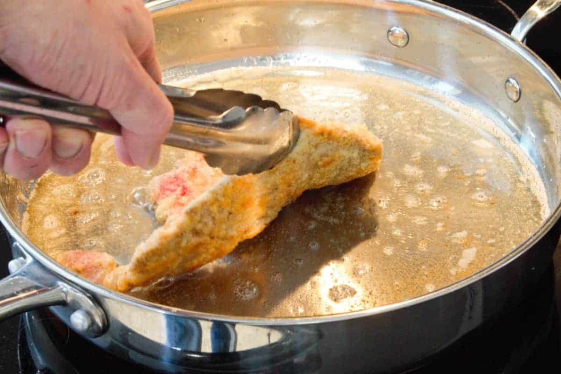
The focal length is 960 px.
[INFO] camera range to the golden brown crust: 50.3 cm
